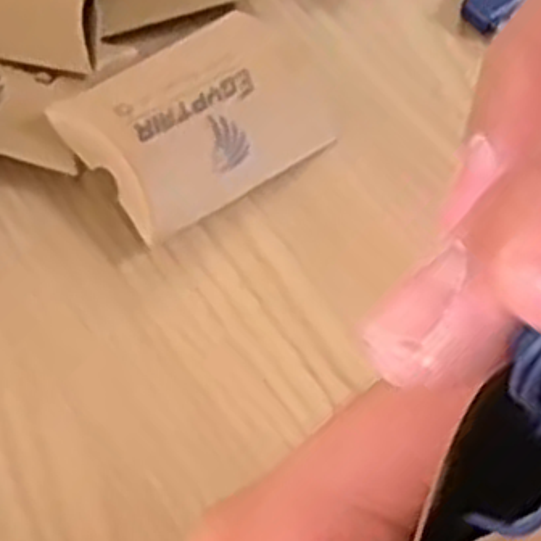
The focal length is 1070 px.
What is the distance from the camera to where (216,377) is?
0.32 m

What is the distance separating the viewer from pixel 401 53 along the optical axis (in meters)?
0.39

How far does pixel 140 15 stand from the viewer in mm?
377

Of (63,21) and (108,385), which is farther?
(63,21)

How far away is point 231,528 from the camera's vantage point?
0.15 m

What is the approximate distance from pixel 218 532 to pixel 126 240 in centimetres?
20.1

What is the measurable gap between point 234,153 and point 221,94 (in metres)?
0.02

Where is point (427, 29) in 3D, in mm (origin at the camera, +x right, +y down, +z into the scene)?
(56, -86, 396)

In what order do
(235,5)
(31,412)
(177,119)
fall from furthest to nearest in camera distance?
(235,5) > (177,119) > (31,412)

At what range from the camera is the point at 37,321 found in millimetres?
328

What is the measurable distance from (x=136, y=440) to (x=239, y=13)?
0.16 metres

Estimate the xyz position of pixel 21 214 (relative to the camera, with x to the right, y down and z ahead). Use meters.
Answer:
(-0.080, -0.018, 0.346)

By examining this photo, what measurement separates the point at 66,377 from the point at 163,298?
0.126 ft

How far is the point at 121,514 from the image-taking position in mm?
298

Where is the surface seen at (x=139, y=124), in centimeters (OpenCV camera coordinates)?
(-4.1, -4.5, 33.9)

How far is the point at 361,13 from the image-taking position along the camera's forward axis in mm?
399

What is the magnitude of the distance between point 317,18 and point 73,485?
0.626 feet

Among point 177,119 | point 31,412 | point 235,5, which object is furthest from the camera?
point 235,5

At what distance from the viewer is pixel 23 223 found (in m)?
0.34

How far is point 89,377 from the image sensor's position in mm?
319

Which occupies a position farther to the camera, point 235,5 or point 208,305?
point 235,5

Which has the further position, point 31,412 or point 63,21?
point 63,21

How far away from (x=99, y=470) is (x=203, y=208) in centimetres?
9.0
